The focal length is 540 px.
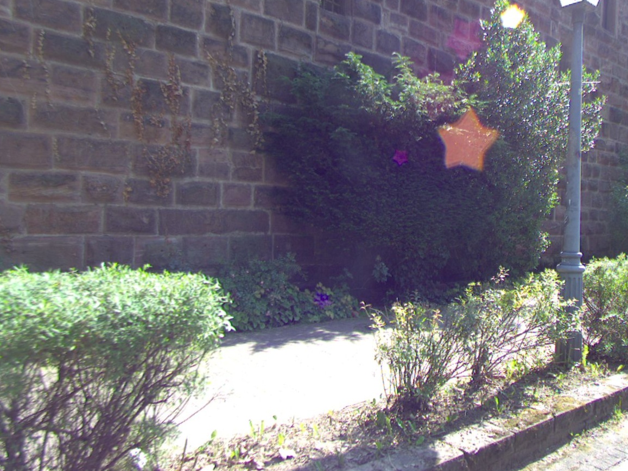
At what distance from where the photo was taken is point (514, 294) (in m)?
9.45

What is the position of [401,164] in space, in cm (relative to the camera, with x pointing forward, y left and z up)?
(813, -135, 105)

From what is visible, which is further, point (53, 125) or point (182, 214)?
point (182, 214)

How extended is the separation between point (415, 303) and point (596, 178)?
31.2 ft

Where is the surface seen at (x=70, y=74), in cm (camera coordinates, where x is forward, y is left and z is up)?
(666, 289, 185)

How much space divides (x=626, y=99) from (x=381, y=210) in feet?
40.0

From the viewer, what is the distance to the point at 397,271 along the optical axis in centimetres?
822

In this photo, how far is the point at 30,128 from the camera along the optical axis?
21.3 feet

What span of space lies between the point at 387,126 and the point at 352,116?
62 centimetres

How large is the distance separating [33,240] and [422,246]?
5.16m

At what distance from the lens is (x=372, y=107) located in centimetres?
764

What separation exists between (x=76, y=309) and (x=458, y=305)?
5345 millimetres

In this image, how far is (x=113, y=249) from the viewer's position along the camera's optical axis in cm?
704

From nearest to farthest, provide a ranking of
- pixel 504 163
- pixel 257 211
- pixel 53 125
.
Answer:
pixel 53 125 → pixel 257 211 → pixel 504 163

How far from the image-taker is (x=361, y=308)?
26.2ft

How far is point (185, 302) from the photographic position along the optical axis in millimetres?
6232

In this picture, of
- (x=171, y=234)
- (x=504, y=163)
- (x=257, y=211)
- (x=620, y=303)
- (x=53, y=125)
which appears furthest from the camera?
(x=504, y=163)

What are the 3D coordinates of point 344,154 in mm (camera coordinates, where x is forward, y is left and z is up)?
(7881, -456, 1146)

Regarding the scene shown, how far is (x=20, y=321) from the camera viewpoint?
5.41 meters

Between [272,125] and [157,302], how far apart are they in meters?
3.20

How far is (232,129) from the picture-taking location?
7.94 metres

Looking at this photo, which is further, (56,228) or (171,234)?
(171,234)

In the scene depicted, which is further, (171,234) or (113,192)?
(171,234)
